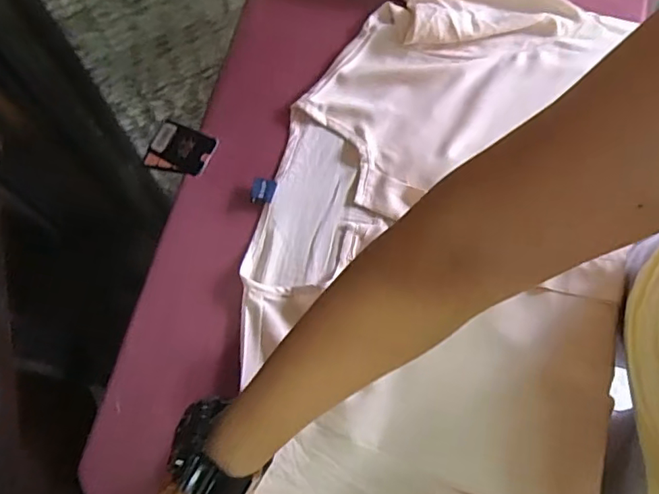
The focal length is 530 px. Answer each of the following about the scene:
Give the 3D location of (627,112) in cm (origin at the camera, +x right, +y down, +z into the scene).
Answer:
(11.4, -5.2, 20.5)

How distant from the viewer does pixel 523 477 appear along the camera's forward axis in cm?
48.3

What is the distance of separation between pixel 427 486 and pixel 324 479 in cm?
9.2

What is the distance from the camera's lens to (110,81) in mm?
922

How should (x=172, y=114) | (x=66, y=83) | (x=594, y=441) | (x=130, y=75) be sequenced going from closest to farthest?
(x=594, y=441)
(x=66, y=83)
(x=130, y=75)
(x=172, y=114)

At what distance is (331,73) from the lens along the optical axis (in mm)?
584

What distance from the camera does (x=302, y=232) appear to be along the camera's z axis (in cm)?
53.9

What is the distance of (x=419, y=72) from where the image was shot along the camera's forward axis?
23.19 inches

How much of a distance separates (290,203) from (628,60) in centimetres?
37.1

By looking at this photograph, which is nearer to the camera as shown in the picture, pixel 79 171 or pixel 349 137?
pixel 349 137

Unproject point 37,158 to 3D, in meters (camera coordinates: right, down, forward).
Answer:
(-0.422, -0.129, 0.758)

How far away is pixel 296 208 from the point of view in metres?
0.545

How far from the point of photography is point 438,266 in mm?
294

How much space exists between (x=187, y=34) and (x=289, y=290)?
0.587 meters

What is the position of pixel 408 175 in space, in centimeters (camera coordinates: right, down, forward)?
(8.3, -7.5, 55.7)

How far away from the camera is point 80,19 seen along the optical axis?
78.1 cm

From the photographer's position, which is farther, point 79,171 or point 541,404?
point 79,171

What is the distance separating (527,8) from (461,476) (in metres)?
0.514

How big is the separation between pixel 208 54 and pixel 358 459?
76.6 centimetres

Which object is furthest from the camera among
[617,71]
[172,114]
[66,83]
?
[172,114]

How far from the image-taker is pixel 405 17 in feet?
1.988

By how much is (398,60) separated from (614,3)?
0.268 m

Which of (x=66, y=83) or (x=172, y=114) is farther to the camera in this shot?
(x=172, y=114)
